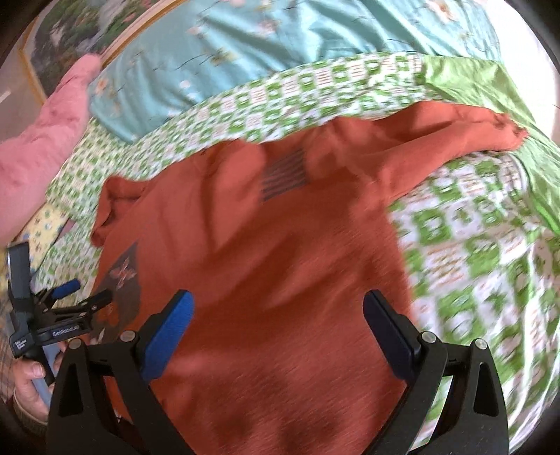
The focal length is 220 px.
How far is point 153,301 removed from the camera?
0.776ft

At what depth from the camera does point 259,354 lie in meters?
0.17

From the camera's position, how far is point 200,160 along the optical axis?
41.3 centimetres

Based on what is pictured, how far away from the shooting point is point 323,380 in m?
0.14

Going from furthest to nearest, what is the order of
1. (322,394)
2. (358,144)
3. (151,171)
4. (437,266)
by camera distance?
(151,171) → (358,144) → (437,266) → (322,394)

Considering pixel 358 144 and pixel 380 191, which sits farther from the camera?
pixel 358 144

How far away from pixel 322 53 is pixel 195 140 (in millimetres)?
388

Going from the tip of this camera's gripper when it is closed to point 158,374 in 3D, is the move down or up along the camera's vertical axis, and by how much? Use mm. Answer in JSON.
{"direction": "down", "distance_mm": 20}

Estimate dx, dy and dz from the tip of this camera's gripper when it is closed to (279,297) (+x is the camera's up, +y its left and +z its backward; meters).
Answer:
(-0.025, 0.000, -0.062)

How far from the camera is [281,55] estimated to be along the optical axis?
40.6 cm

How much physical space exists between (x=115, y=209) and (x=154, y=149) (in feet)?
0.71

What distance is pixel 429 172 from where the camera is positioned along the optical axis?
0.702 ft

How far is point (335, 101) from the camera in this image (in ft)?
1.22

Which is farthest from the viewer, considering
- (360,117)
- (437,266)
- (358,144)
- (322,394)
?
(360,117)

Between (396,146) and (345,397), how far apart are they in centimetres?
30.8

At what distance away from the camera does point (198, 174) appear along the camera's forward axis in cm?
38.5

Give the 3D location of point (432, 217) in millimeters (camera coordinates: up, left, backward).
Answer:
(14, -170, -193)

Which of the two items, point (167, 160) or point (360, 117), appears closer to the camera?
point (360, 117)

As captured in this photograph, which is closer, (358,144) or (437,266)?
(437,266)

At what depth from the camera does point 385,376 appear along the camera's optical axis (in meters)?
0.12

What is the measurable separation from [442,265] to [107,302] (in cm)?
44.9

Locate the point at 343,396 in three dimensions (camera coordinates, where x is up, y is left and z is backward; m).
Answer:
(-0.130, -0.051, -0.125)

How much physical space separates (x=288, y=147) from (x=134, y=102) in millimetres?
578

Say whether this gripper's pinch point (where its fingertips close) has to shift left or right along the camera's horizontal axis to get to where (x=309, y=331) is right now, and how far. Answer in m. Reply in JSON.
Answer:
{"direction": "right", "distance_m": 0.024}

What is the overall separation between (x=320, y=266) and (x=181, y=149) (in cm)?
46.6

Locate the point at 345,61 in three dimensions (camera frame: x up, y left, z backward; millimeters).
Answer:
(400, -159, -375)

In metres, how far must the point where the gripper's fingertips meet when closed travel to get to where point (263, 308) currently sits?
0.07
